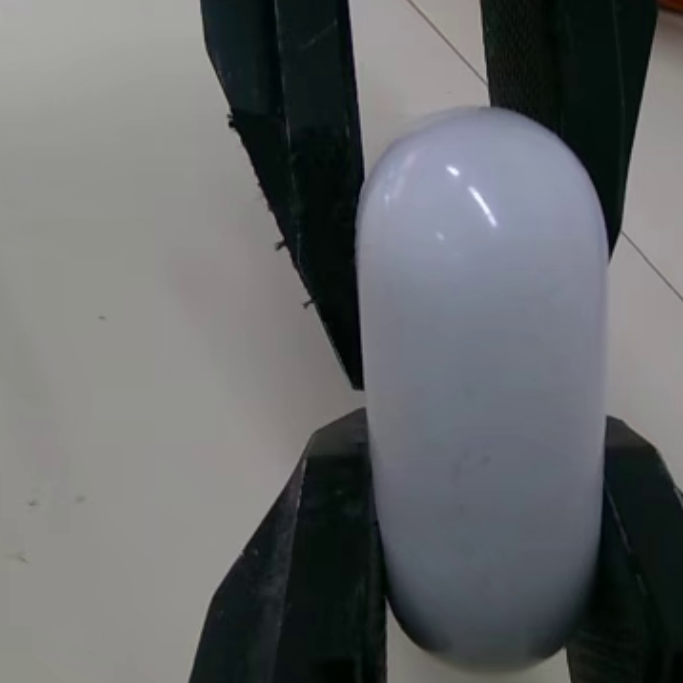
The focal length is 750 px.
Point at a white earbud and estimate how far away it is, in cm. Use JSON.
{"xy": [481, 231], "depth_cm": 6.3}
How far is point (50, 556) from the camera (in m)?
0.159
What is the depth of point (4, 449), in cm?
17.3
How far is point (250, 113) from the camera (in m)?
0.091
